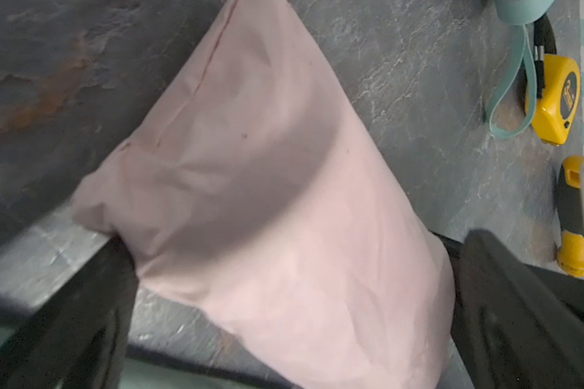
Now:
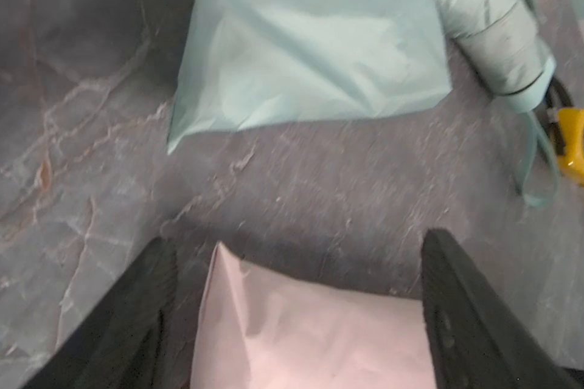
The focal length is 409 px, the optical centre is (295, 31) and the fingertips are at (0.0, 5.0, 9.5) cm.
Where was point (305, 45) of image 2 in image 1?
out of view
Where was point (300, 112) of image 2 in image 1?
out of view
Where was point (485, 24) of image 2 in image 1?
out of view
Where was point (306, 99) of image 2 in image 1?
out of view
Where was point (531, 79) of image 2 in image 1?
out of view
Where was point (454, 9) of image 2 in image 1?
out of view
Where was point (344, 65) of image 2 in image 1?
out of view
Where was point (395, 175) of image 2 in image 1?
[363, 23]
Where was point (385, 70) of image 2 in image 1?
out of view
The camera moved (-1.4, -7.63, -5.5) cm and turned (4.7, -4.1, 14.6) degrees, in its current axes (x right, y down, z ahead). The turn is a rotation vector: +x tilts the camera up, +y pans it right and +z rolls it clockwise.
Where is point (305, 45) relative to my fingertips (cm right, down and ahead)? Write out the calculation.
Match in image 1: out of view, so can't triangulate
Estimated depth ≈ 17.5 cm
Right of the camera = (x − centre x) × depth / focal length = (305 − 295) × 17.5 / 409 = 0.4 cm
Down from the camera = (y − centre y) × depth / focal length = (45 − 31) × 17.5 / 409 = 0.6 cm
Offset = (right, down, depth) − fingertips = (0.4, 0.6, 17.5) − (0.0, 5.0, 9.5) = (0.4, -4.4, 8.0) cm
If I closed now, would that point be between the fingertips? no
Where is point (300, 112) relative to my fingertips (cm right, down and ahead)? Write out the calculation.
Match in image 1: out of view, so can't triangulate
Estimated depth ≈ 18.0 cm
Right of the camera ≈ 0.2 cm
Down from the camera ≈ 3.3 cm
Offset = (right, down, depth) − fingertips = (0.2, 3.3, 18.0) − (0.0, 5.0, 9.5) = (0.2, -1.7, 8.5) cm
If I closed now, would that point be between the fingertips? no
